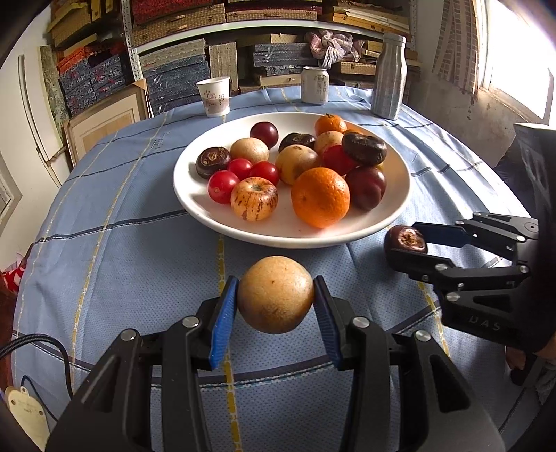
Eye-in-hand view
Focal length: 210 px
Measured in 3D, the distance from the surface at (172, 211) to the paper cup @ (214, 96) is 0.30 m.
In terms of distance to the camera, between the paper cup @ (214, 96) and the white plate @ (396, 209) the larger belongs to the paper cup.
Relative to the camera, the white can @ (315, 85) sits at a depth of 0.39 m.
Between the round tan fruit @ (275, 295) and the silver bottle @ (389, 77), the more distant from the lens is the silver bottle.
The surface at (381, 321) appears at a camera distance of 0.13 m.
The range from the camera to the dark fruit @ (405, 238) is 0.15 m.
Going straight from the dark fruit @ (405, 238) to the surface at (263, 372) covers 0.14 m.
